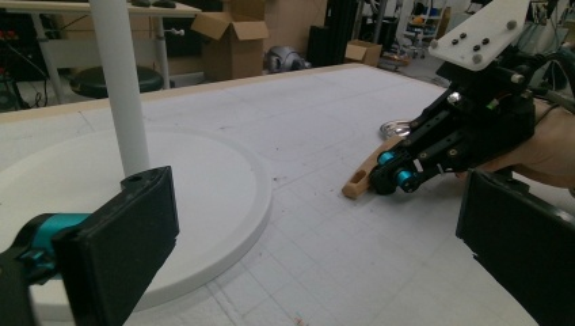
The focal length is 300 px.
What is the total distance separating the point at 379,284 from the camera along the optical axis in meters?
0.19

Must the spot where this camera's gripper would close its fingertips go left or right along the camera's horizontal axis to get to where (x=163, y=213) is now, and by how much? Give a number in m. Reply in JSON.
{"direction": "left", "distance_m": 0.044}

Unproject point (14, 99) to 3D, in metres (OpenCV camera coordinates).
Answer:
(-1.207, -0.278, 1.290)

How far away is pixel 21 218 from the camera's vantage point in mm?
189

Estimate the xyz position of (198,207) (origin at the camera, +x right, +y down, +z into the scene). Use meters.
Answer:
(-0.065, 0.032, 0.216)

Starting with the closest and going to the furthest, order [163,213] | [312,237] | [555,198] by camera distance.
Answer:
[163,213]
[312,237]
[555,198]

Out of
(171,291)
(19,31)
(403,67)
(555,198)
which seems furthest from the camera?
(403,67)

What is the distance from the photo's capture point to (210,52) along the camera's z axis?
96.69 inches

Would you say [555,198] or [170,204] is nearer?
[170,204]

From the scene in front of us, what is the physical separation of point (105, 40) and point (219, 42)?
7.753ft

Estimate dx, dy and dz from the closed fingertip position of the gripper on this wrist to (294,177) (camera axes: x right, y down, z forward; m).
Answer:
(-0.003, 0.006, 0.170)

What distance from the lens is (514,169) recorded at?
0.26 meters

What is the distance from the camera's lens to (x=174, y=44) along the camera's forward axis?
8.045 ft

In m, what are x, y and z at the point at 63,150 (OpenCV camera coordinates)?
(-0.201, -0.012, 0.261)

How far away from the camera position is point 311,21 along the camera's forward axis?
10.550 feet

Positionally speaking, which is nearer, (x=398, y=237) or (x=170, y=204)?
(x=170, y=204)

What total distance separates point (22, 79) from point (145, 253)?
264.7 cm

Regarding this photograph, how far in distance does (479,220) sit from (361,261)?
5.06 inches

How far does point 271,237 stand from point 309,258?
3.2cm

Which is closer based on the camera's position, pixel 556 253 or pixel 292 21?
pixel 556 253

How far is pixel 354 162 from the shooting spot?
32.0 centimetres

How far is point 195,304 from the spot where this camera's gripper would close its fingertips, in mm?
105

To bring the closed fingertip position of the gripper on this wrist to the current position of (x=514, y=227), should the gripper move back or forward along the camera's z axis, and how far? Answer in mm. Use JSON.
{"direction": "back", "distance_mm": 42}

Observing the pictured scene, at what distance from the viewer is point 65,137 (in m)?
0.30

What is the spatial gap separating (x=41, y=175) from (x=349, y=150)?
29.0 cm

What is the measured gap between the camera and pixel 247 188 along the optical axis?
0.24 m

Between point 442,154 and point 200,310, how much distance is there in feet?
0.69
